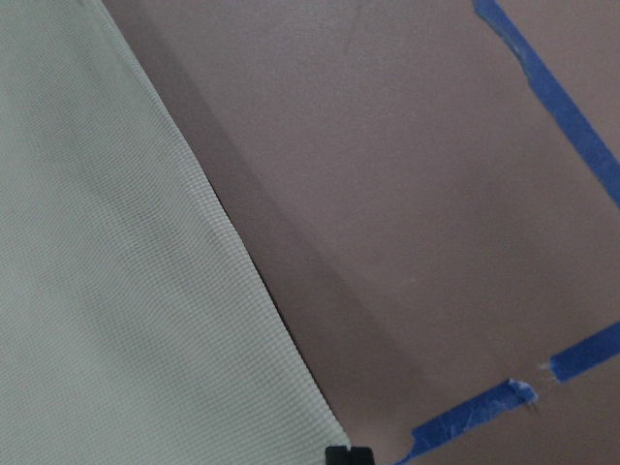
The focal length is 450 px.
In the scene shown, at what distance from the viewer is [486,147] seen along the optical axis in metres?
0.19

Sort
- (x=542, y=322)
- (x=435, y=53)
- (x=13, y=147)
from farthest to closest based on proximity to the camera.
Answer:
(x=13, y=147)
(x=435, y=53)
(x=542, y=322)

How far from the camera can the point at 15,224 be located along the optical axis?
0.779 feet

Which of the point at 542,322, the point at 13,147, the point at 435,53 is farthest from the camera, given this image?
the point at 13,147

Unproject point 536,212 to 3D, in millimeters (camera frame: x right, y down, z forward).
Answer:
(91, -7, 180)

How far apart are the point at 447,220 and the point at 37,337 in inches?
8.11

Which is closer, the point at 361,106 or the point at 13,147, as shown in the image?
the point at 361,106

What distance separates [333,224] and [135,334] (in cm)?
10.6

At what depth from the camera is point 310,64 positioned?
0.693 ft

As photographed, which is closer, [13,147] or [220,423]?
[220,423]

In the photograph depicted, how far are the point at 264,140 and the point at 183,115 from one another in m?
0.05

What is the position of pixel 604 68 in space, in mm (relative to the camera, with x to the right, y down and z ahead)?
(119, -66, 181)

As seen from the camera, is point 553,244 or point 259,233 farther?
point 259,233

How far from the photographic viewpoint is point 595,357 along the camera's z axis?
169 millimetres

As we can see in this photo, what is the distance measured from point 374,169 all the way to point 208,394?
0.401ft

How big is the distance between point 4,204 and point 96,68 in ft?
0.29

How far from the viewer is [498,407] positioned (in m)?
0.17

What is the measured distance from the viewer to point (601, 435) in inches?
6.53

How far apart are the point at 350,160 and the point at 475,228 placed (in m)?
0.06

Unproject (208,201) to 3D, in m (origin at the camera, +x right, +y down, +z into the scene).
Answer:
(-0.048, -0.014, 0.212)

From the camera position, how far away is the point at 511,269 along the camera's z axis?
0.18 metres

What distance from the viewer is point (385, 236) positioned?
0.19 metres

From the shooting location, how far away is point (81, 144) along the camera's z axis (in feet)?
0.77
